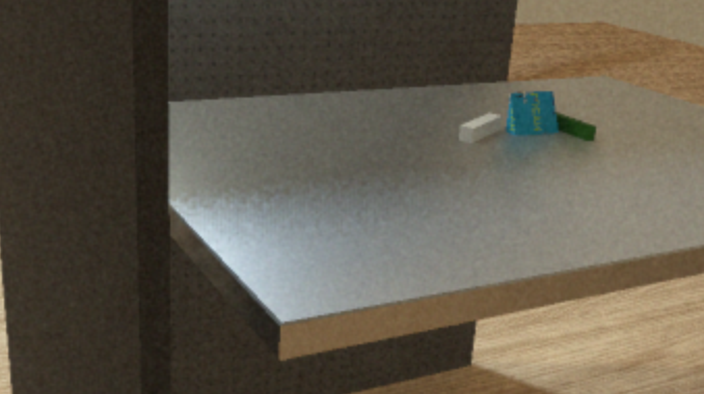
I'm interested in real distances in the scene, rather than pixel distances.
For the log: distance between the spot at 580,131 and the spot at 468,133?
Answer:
153 mm
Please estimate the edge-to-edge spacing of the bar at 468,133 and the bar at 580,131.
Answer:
73 mm
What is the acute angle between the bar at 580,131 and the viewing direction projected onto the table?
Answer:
33°
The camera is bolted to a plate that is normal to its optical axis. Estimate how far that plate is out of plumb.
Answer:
20°
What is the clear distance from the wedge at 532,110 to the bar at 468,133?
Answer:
8 mm
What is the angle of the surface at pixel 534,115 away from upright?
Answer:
24°
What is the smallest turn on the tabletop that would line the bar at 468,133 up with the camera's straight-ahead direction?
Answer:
31°
